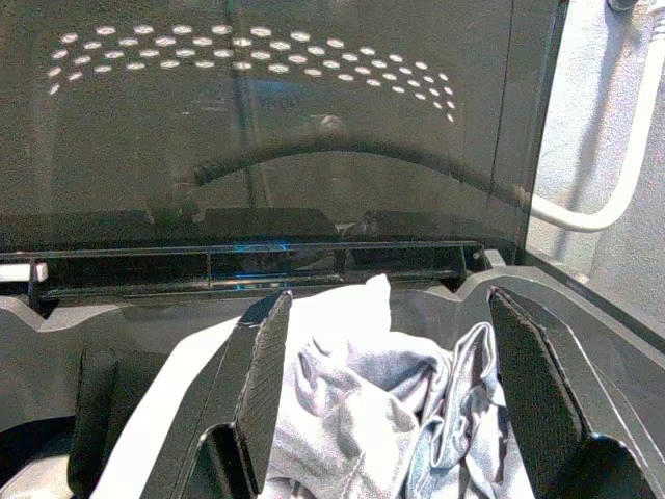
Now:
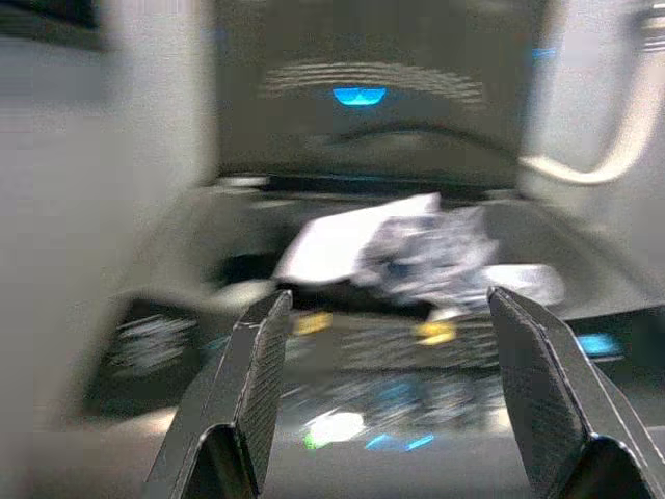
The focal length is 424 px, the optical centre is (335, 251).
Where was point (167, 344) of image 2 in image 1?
out of view
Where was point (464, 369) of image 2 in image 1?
out of view
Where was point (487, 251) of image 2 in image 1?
hidden
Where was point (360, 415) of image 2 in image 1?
out of view
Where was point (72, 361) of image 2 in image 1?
out of view
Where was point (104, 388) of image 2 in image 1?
out of view
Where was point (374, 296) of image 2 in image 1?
out of view
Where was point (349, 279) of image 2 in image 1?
out of view
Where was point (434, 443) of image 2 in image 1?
out of view
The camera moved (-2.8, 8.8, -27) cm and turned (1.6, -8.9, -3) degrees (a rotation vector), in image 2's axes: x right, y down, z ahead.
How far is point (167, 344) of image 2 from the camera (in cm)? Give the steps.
In image 1: out of view, so can't triangulate
Estimated depth ≈ 27.4 cm
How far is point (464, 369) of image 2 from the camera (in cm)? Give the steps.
In image 1: out of view, so can't triangulate
Estimated depth ≈ 27.9 cm
